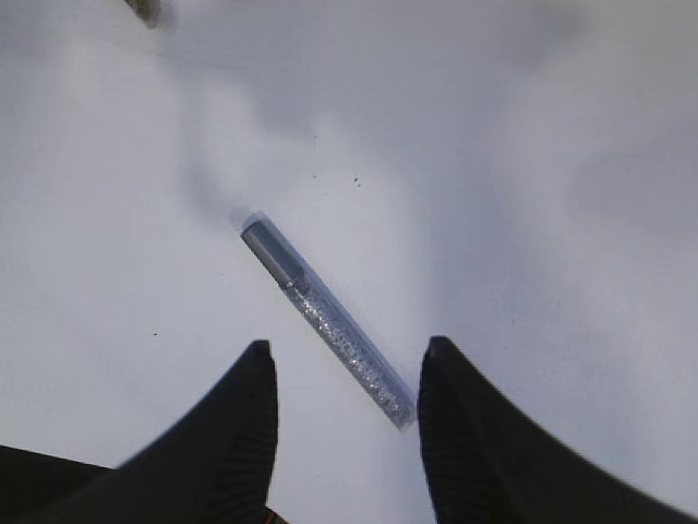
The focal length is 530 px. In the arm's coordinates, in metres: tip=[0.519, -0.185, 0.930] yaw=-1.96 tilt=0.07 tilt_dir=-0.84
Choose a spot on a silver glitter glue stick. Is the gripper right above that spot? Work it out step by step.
Silver glitter glue stick: pixel (328, 323)
Going straight down, the gripper lands at: (331, 194)
Offset right in the picture ≈ -0.002 m
Offset up in the picture ≈ -0.058 m
Picture right, in the arm's axes = (cos(yaw), sin(yaw)) = (cos(-1.96), sin(-1.96)) = (-0.379, -0.925)
Picture up, in the arm's axes = (-sin(yaw), cos(yaw)) = (0.925, -0.379)
Move = offset right · picture right + offset up · picture up = -0.002 · (-0.379, -0.925) + (-0.058) · (0.925, -0.379) = (-0.053, 0.024) m
Target = tip + move = (0.519, -0.185) + (-0.053, 0.024) = (0.466, -0.161) m
Length of the move = √((-0.053)² + 0.024²) = 0.058 m
Lined up (within 0.02 m)? 0.058 ≥ 0.02, so no
